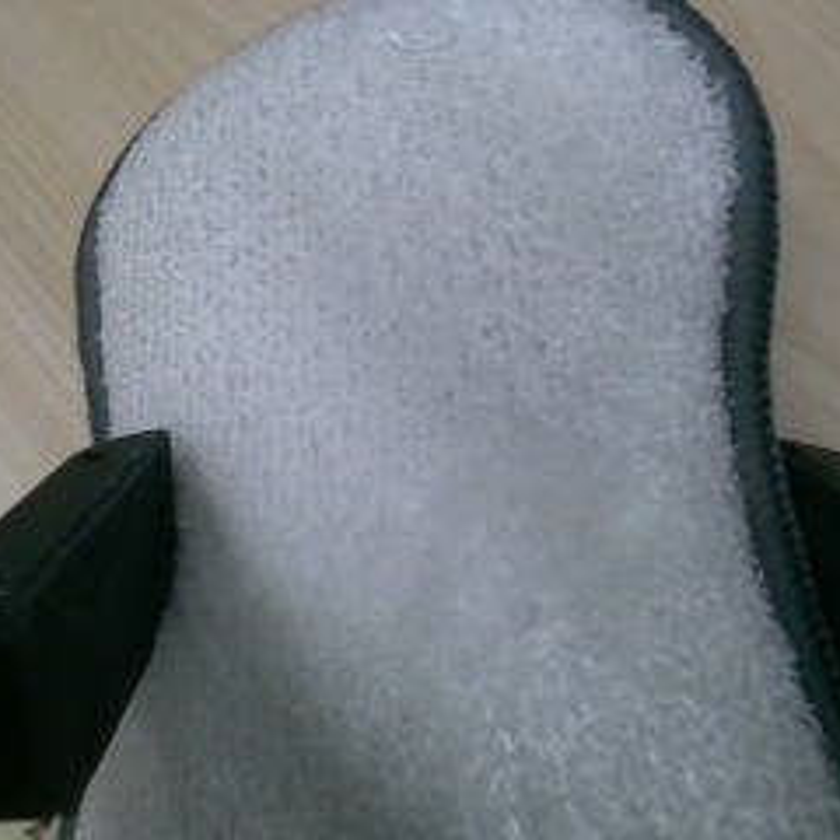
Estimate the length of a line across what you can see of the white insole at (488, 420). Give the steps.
Physical size ~ 8.1 cm
Edges: (92, 420), (768, 420)
Apparent size = 768 - 92 = 676 px
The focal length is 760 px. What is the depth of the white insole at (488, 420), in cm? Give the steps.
Distance from the camera = focal length * physical size / apparent size = 760 * 8.1 / 676 = 9.1 cm
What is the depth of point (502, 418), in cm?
8.9
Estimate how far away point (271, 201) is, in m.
0.10
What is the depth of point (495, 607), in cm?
8.3
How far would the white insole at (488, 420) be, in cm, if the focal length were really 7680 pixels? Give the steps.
Distance from the camera = focal length * physical size / apparent size = 7680 * 8.1 / 676 = 92.0 cm
